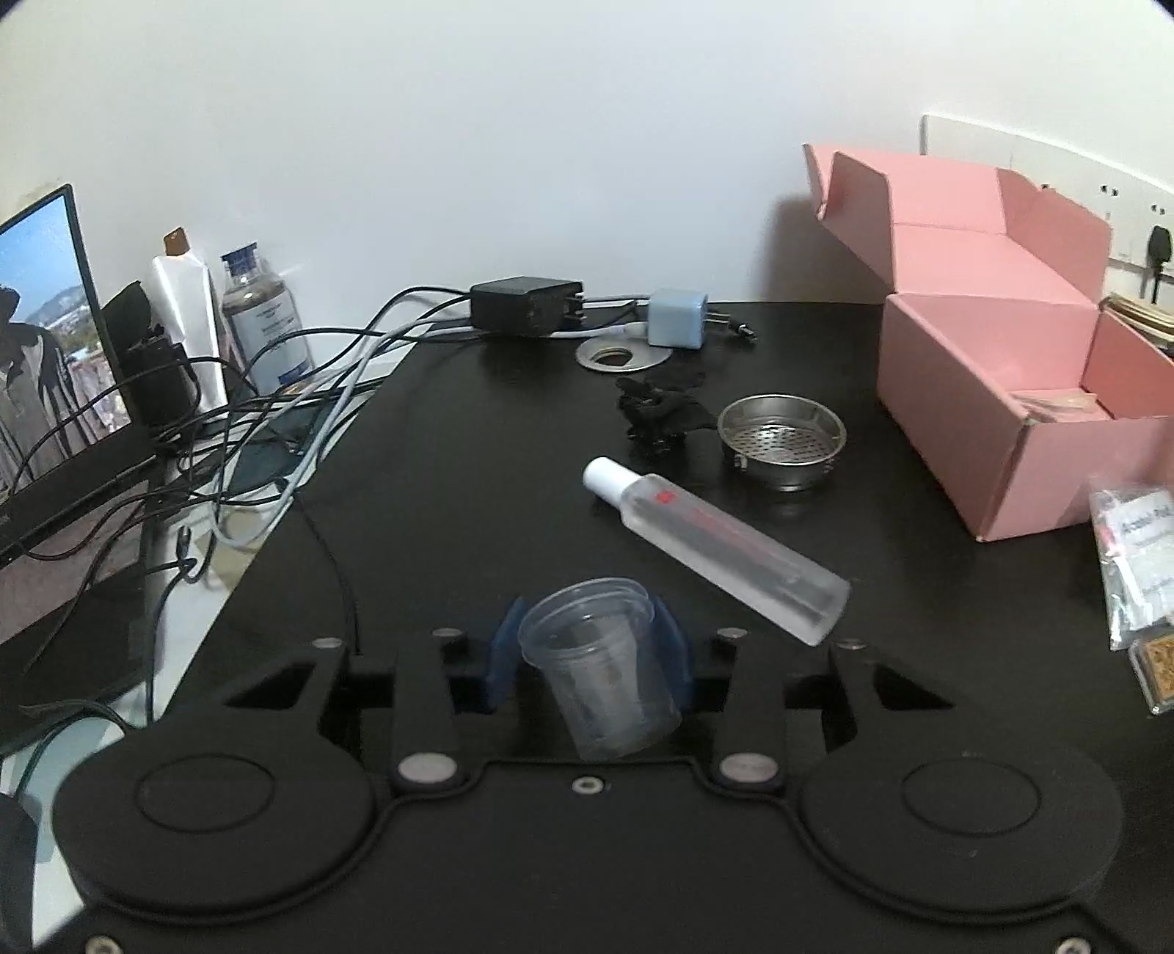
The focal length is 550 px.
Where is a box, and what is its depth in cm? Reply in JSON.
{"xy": [992, 266], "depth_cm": 25.9}
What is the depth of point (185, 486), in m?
0.31
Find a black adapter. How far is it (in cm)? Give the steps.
Pixel: (507, 306)
Edge pixels: (470, 306), (581, 306)
Span in pixels = 581 - 470 = 111 px
Real span ≈ 7.6 cm
Distance from the camera = focal length × real span / span in pixels = 550 × 7.6 / 111 = 37.7 cm
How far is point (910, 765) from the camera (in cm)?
5.3
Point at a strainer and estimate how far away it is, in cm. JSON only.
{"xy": [784, 442], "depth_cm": 24.1}
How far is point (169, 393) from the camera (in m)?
0.37
